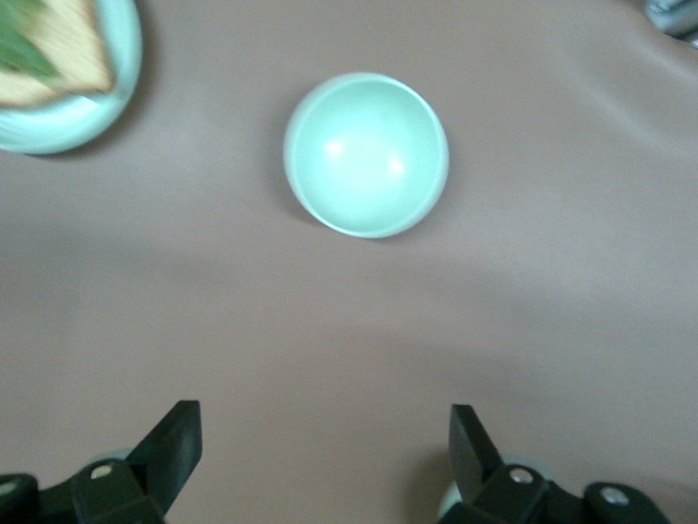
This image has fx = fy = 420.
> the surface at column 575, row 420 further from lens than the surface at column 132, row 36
yes
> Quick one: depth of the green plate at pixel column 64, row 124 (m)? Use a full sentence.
The depth of the green plate at pixel column 64, row 124 is 0.386 m.
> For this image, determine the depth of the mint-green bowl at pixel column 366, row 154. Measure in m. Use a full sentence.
The distance from the camera to the mint-green bowl at pixel column 366, row 154 is 0.402 m.
